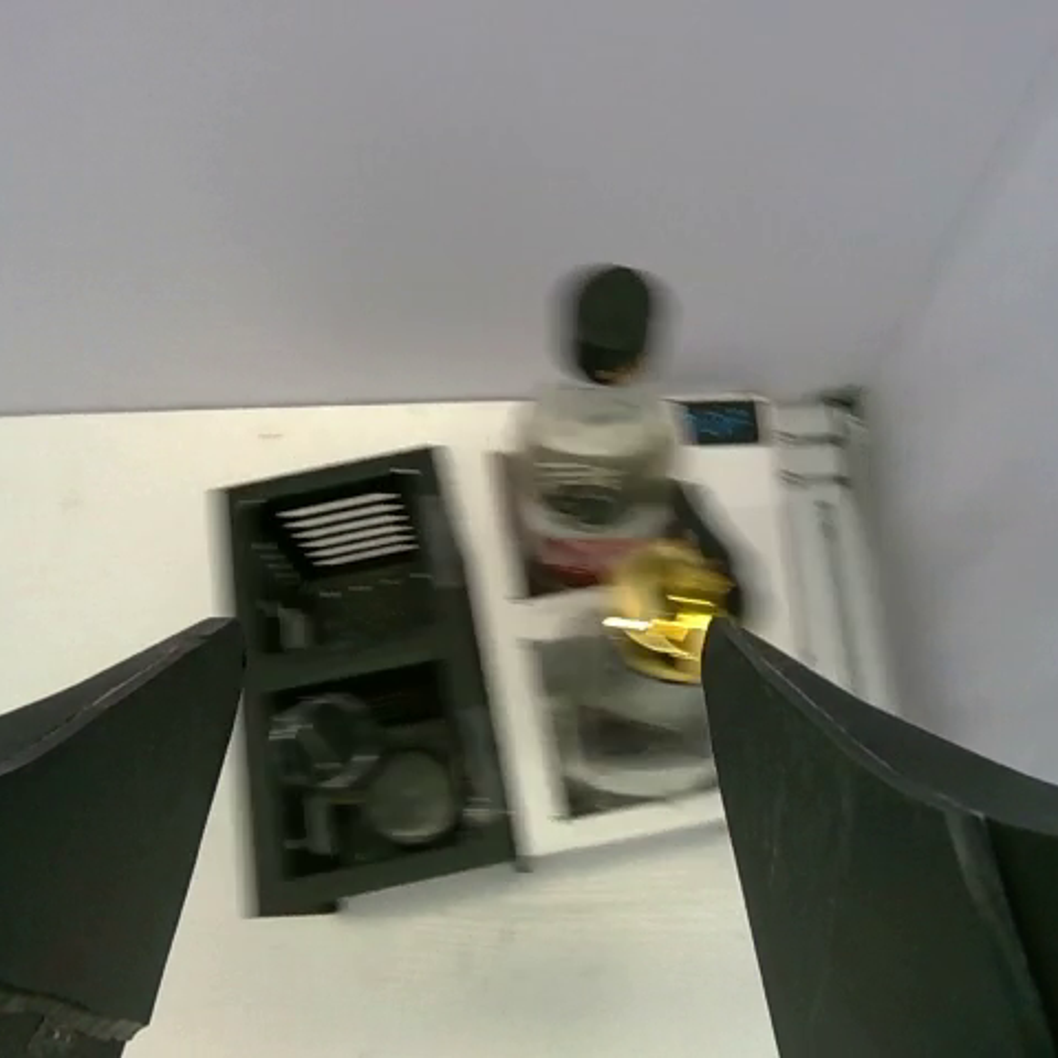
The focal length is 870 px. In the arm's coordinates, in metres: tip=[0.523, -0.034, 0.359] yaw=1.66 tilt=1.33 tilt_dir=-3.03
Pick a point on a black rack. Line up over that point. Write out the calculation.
Black rack: at (347, 560)
Spot straight below the gripper: (529, 813)
Error right in the picture: about -0.106 m
Error up in the picture: about 0.149 m
Picture right, in the arm's axes = (cos(yaw), sin(yaw)) = (cos(1.66), sin(1.66)) = (-0.089, 0.996)
Picture up, in the arm's axes = (-sin(yaw), cos(yaw)) = (-0.996, -0.089)
Move = error right * picture right + error up * picture up = -0.106 * (-0.089, 0.996) + 0.149 * (-0.996, -0.089) = (-0.139, -0.119) m
New position = tip + move = (0.523, -0.034) + (-0.139, -0.119) = (0.384, -0.153) m
Distance to move = sqrt((-0.139)^2 + (-0.119)^2) = 0.183 m
Lined up already (within 0.02 m)? 0.183 >= 0.02, so no
